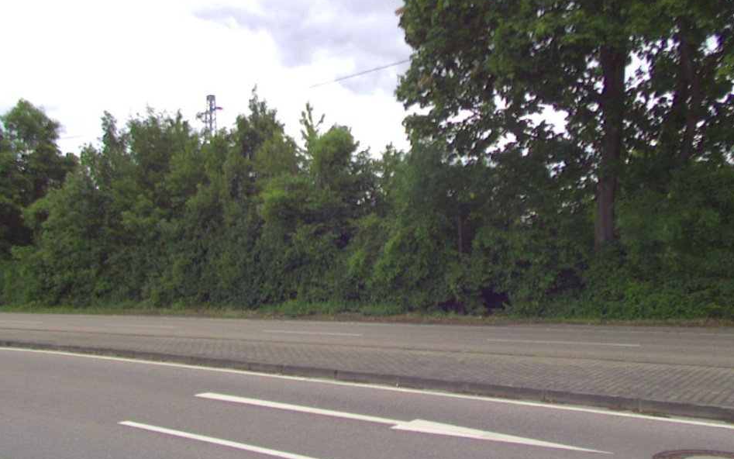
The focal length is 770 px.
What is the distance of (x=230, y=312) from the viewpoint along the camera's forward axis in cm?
2545

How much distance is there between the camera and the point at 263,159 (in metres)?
26.6

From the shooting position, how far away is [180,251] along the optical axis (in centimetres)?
2710

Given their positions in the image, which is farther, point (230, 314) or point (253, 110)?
point (253, 110)

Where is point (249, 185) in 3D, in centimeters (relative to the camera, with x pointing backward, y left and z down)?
(-2748, 419, -152)

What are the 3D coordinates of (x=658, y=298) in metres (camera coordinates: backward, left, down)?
(-19.09, -7.02, 1.64)

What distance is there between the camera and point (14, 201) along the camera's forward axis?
34452 millimetres

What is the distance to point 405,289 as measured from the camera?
74.3 ft

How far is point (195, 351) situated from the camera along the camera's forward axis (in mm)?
12683

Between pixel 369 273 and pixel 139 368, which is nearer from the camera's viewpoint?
pixel 139 368

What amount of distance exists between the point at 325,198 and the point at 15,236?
19.6m

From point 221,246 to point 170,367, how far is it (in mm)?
14225

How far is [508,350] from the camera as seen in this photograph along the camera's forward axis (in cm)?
1331

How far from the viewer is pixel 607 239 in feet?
67.6

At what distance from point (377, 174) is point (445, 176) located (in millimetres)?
4580

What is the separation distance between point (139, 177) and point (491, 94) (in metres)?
14.7

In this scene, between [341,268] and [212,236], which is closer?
[341,268]

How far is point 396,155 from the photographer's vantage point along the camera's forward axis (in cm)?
2620

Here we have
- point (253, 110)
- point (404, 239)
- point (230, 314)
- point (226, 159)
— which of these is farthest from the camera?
point (253, 110)

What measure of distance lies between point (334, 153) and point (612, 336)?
1150 cm

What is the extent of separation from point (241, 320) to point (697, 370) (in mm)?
16048

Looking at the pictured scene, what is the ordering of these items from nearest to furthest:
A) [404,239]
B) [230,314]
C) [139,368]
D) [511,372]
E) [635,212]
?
1. [511,372]
2. [139,368]
3. [635,212]
4. [404,239]
5. [230,314]

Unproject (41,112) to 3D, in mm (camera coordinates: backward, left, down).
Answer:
(-37783, 16198, -5669)
